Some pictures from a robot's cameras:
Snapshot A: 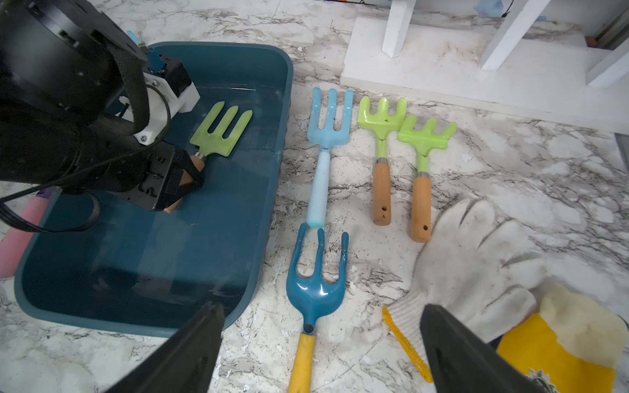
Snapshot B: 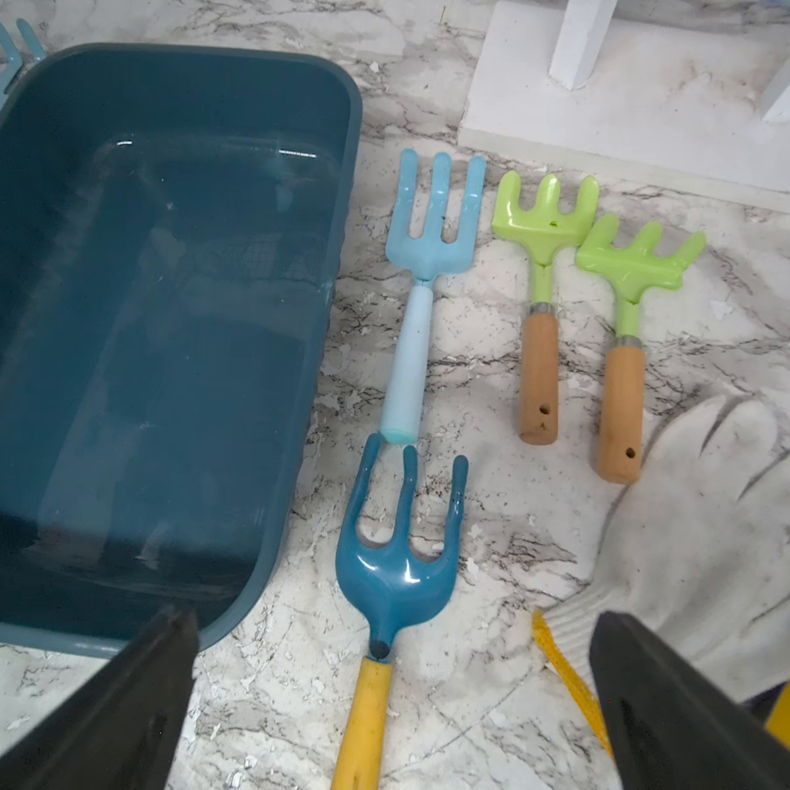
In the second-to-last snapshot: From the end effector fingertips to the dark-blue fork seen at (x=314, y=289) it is 172 mm.
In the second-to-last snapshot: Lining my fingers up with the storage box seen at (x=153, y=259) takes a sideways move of 210 mm left.
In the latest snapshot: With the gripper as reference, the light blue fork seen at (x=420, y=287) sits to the right.
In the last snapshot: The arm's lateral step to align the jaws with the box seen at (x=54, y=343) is 233 mm left.
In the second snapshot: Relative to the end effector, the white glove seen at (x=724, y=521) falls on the right.
